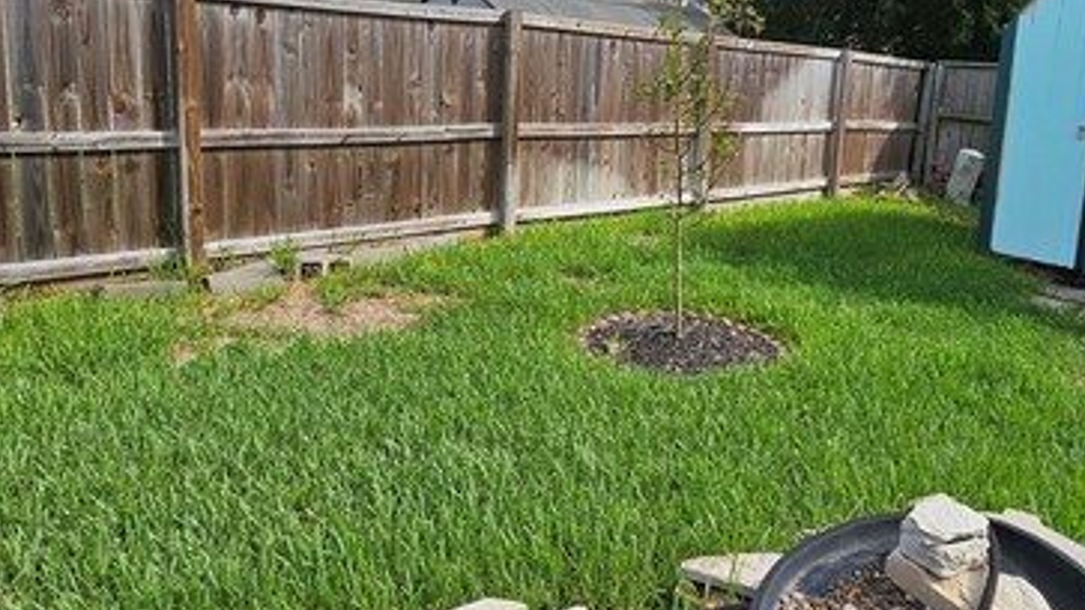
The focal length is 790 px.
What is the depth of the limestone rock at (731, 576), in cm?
206.4
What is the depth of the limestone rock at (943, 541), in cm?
176.6
